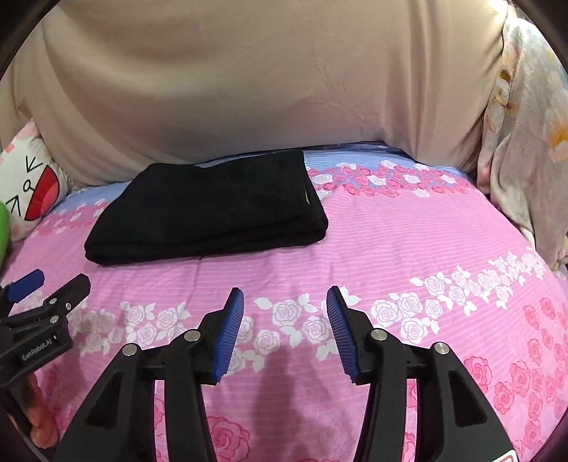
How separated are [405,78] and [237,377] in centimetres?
50.1

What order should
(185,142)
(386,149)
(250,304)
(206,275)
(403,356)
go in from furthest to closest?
(386,149) > (185,142) > (206,275) > (250,304) > (403,356)

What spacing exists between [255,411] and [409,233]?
24.8cm

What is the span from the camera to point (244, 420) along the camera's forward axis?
99mm

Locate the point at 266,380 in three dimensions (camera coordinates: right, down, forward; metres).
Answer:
(-0.013, 0.097, 0.123)

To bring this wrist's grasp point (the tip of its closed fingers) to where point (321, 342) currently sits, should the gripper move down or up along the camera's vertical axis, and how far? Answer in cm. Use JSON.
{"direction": "down", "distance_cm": 4.1}

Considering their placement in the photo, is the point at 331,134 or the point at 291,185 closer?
the point at 291,185

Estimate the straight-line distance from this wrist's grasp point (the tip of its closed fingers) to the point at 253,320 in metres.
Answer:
0.05

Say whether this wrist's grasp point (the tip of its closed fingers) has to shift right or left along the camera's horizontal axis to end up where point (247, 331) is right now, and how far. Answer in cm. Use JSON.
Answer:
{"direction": "left", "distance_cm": 3.0}

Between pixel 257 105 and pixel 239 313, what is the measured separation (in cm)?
34.4

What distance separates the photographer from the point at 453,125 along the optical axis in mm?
325

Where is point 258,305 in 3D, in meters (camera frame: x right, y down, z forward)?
(-0.022, 0.058, 0.175)

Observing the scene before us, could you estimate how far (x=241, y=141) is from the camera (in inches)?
15.69

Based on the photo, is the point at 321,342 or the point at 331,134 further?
the point at 331,134

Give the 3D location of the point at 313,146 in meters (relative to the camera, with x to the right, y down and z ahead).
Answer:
(0.062, -0.195, 0.450)

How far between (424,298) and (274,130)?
14.46 inches

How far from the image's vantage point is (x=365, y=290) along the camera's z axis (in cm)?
17.9

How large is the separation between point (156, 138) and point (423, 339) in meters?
0.53

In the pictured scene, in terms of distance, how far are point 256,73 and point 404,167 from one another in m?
0.34

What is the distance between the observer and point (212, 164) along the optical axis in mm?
447

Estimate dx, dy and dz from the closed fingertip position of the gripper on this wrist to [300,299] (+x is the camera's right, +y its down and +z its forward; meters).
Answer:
(0.012, 0.017, 0.048)

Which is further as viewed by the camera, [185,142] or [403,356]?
[185,142]

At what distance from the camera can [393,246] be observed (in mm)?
224

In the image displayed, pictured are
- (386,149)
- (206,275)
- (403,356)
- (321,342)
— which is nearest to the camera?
(403,356)

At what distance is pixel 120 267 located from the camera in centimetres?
21.2

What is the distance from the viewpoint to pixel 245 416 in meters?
0.10

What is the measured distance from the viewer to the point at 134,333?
146mm
